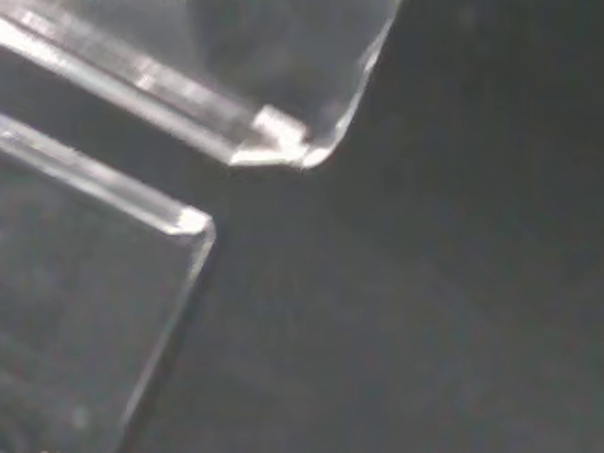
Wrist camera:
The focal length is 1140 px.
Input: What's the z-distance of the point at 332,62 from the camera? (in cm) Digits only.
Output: 17.8
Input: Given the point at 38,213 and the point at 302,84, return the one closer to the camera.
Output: point at 302,84
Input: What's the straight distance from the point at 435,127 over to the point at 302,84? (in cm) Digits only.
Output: 24.4
